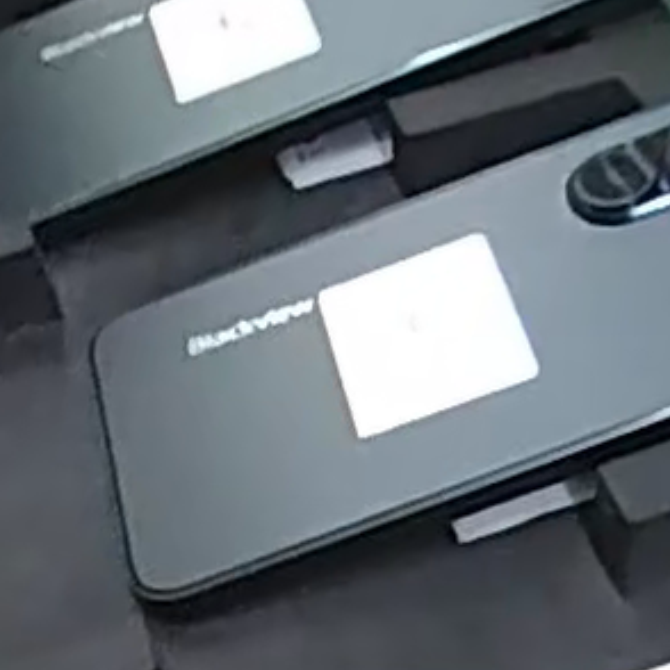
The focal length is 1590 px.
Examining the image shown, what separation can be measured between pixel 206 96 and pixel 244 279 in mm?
63

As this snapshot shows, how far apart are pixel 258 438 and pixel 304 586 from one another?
0.100 feet

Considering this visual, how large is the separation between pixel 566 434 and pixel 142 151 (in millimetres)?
139

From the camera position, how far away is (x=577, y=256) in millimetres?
318

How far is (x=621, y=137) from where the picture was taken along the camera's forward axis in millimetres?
336

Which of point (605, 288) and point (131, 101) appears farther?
point (131, 101)

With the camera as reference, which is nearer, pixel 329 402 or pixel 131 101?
pixel 329 402

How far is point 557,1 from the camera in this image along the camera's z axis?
14.86 inches

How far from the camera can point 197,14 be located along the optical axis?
0.401 meters

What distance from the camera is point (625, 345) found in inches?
11.67

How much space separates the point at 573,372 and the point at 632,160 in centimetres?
5.5

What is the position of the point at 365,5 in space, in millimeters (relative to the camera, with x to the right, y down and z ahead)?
(8, -78, 391)

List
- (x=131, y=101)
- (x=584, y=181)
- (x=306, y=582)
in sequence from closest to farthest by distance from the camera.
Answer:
(x=306, y=582) < (x=584, y=181) < (x=131, y=101)

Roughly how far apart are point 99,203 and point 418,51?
3.22 inches

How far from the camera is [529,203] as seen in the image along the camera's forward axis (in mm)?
332

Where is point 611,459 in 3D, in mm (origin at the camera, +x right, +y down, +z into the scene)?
(50, 22, 282)

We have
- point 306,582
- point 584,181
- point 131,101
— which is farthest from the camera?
point 131,101

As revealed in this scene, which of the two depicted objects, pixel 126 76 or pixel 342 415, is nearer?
pixel 342 415

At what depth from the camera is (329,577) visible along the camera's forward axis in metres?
0.299

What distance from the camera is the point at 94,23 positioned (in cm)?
41.2

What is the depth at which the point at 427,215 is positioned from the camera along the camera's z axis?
33.5 cm

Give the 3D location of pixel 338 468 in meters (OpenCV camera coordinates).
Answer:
(0.001, 0.025, 0.297)
